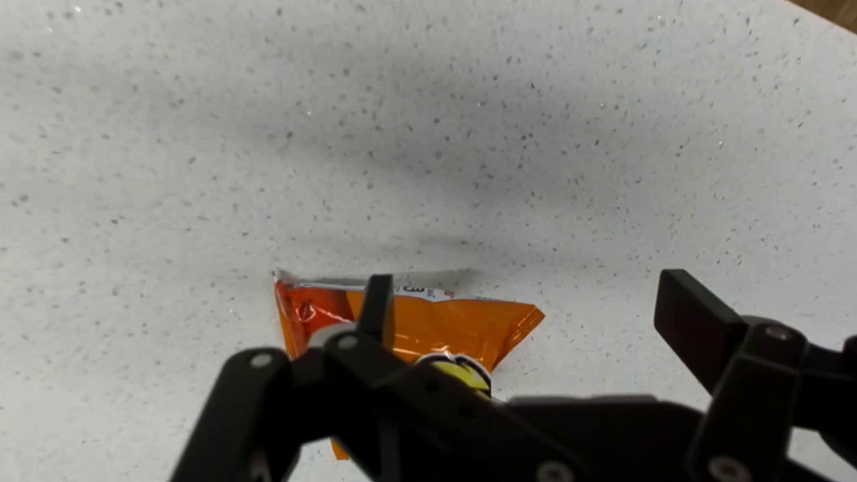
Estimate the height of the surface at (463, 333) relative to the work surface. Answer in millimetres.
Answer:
25mm
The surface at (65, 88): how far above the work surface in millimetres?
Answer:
0mm
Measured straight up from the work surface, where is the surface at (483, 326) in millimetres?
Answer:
21mm
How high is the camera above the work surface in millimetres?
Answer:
208mm
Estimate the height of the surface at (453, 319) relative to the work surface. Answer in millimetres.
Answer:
21mm
